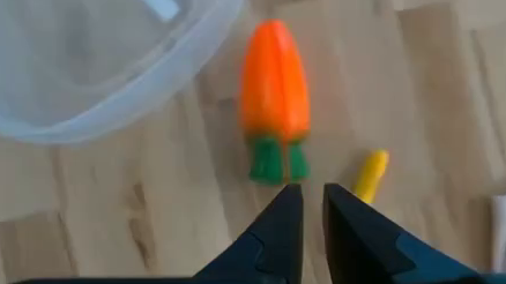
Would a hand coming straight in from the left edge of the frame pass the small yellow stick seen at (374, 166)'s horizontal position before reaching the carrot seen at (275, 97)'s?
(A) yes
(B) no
B
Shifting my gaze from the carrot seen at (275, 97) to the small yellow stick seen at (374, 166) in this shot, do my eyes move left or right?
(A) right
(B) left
A
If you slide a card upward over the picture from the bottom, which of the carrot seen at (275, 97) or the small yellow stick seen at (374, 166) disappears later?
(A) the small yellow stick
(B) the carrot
B
